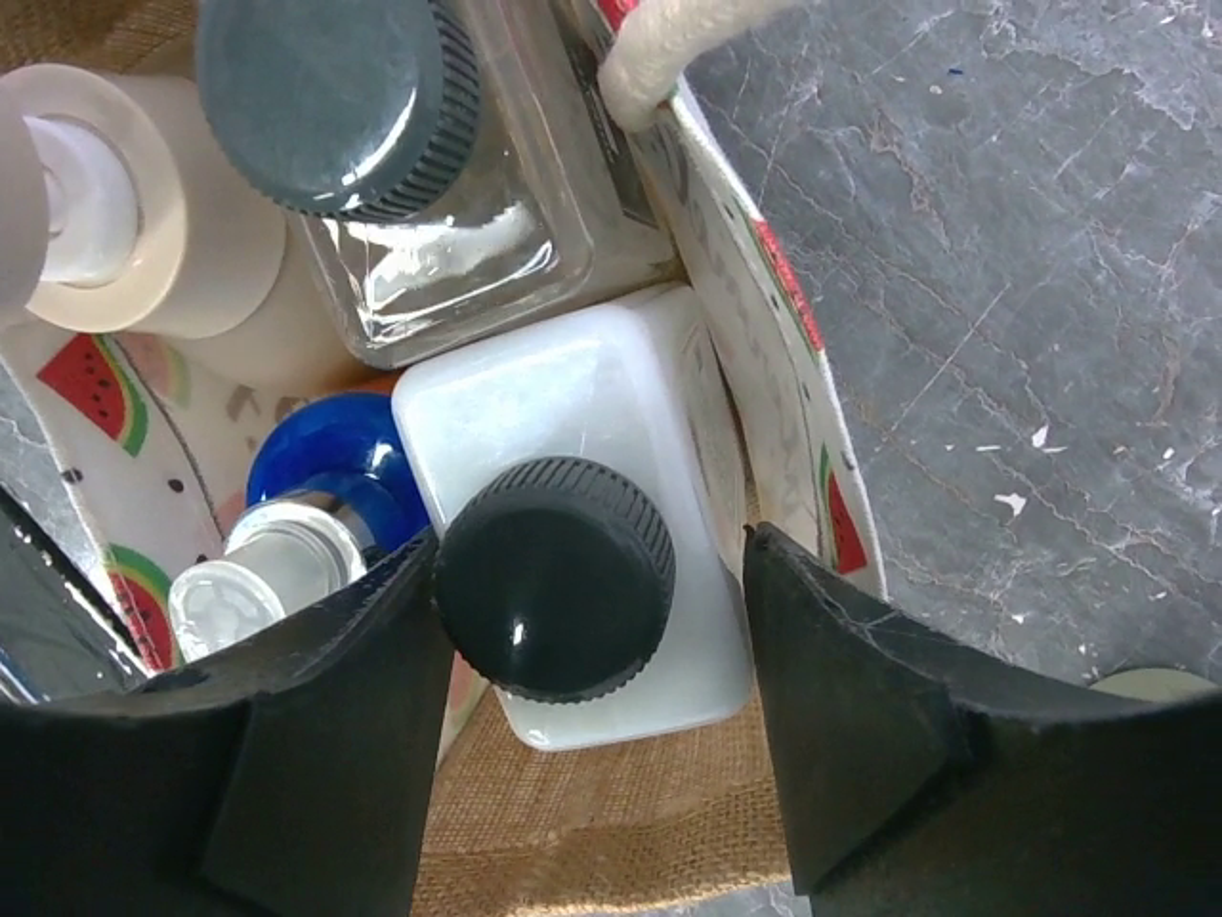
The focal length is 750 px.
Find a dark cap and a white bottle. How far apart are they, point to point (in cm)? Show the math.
Dark cap: pixel (558, 558), depth ≈ 10.6 cm
White bottle: pixel (569, 440), depth ≈ 11.8 cm
Gap across the image ≈ 1.7 cm
Depth gap = 11.8 - 10.6 = 1.2 cm
Distance = √(gap across the image² + depth gap²) = √(1.7² + 1.2²) = 2.1 cm
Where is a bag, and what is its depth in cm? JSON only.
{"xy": [652, 822], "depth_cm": 17.8}
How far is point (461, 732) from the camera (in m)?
0.240
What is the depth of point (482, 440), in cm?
12.0
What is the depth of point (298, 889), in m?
0.073
